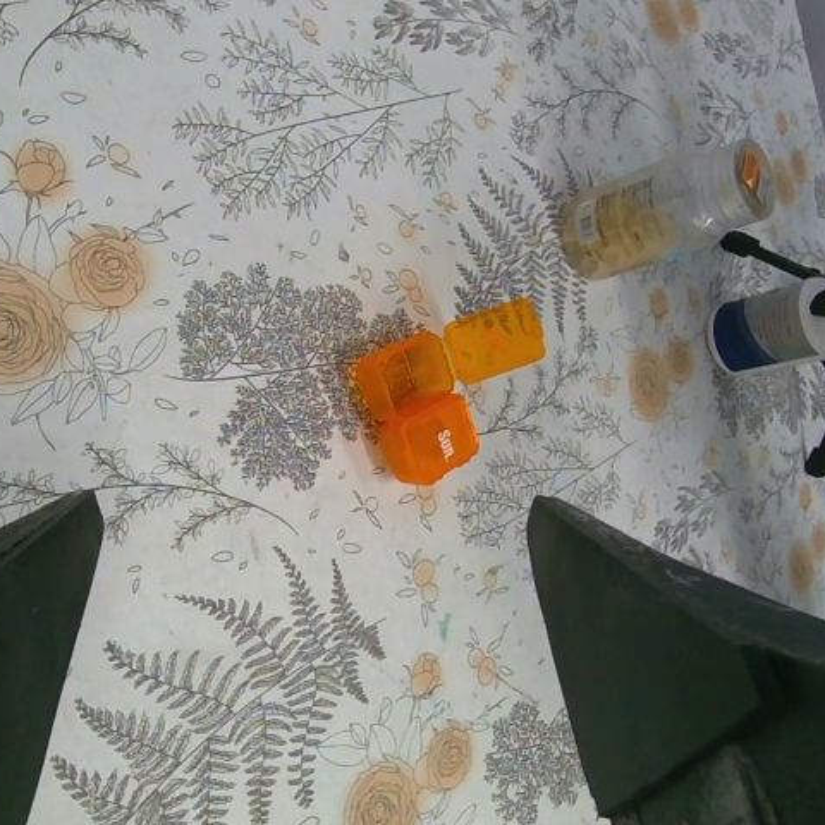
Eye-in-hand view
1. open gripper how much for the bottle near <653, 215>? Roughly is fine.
Around 5 centimeters
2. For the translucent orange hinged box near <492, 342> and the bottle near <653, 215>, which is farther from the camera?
The bottle
